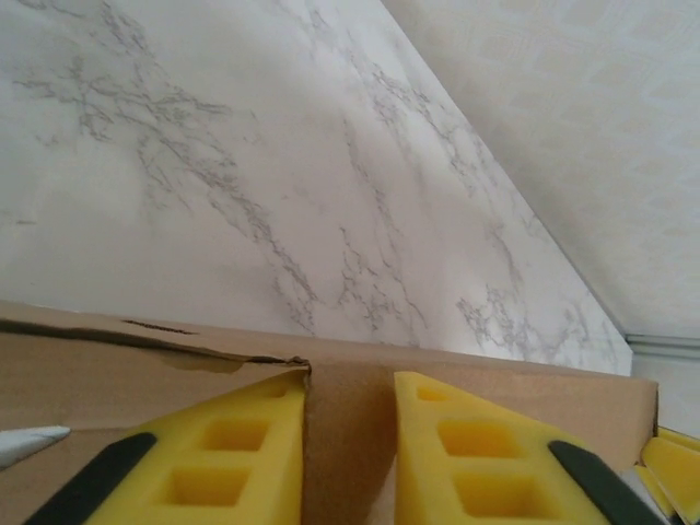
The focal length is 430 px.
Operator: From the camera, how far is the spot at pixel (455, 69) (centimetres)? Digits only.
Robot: 39.0
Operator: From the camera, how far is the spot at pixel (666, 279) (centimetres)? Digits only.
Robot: 59.2
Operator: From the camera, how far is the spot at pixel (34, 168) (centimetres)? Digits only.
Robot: 18.1
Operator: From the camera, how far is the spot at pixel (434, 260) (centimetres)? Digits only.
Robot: 37.2
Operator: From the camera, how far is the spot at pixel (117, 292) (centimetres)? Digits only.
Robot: 20.1
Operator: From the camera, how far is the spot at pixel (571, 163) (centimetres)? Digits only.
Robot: 45.1
